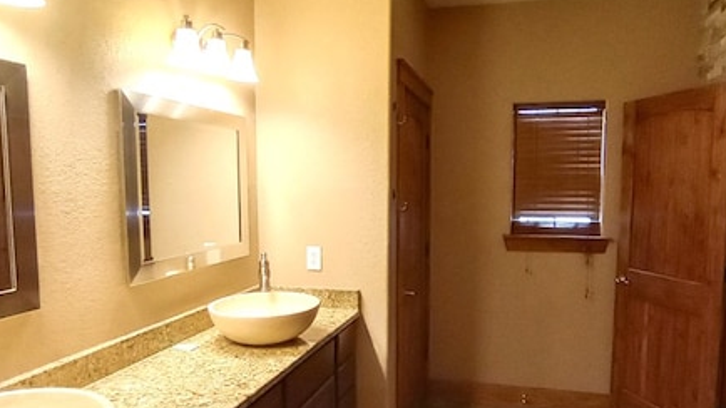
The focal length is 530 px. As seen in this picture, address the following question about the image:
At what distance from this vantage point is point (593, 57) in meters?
3.33

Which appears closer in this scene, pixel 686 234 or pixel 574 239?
pixel 686 234

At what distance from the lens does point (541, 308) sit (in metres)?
3.45

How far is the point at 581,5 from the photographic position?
11.0 ft

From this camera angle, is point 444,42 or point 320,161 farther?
point 444,42

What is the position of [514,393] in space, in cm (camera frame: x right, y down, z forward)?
(103, 129, 350)

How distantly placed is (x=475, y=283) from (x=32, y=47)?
280cm

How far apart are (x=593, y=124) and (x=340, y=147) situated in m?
1.75

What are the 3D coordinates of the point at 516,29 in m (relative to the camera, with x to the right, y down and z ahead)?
(0.99, -1.12, 3.46)

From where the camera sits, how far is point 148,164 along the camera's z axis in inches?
77.2

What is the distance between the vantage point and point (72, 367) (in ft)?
5.23

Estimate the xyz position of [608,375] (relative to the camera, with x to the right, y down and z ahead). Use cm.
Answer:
(161, 112, 335)

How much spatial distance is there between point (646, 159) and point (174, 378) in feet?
8.82

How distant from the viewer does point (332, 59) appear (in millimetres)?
2629

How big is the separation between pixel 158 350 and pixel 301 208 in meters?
1.00

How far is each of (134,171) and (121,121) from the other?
6.8 inches

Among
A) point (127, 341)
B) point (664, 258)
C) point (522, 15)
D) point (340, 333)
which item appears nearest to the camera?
point (127, 341)

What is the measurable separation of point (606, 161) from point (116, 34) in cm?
280

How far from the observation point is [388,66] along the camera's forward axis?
2.55 metres

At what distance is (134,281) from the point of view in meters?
1.88

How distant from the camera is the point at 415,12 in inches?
126

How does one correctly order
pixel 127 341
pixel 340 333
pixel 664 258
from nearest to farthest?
pixel 127 341
pixel 340 333
pixel 664 258

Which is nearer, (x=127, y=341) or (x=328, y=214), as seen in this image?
(x=127, y=341)
